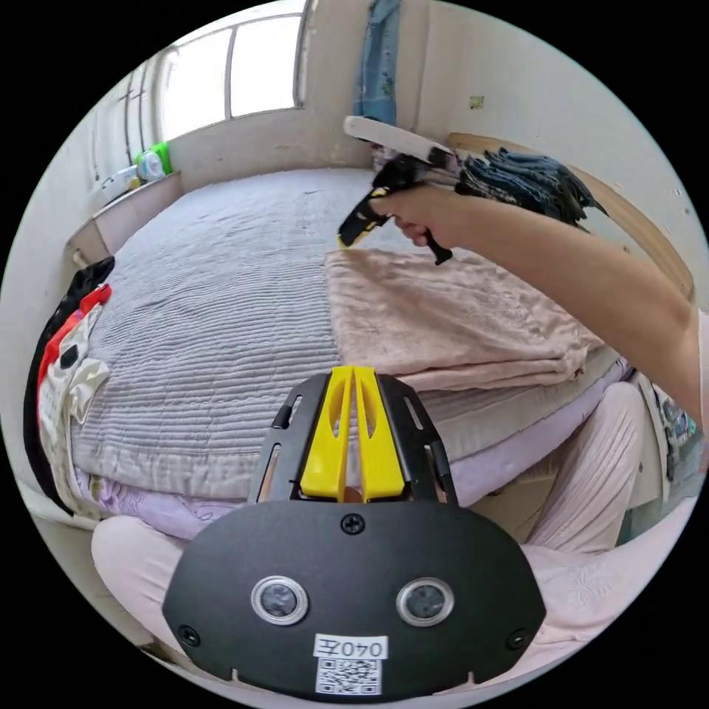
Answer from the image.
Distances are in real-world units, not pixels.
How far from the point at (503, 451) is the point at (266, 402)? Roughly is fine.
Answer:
0.34 metres
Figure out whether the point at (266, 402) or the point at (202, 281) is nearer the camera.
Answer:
the point at (266, 402)
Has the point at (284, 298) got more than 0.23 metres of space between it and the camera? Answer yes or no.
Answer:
yes
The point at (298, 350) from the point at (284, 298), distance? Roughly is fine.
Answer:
0.13 metres
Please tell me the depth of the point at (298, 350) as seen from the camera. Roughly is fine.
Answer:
0.29 metres
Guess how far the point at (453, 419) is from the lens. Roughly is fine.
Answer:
0.26 metres
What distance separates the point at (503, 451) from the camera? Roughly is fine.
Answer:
0.24 metres
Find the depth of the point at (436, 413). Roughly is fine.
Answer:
0.26 metres
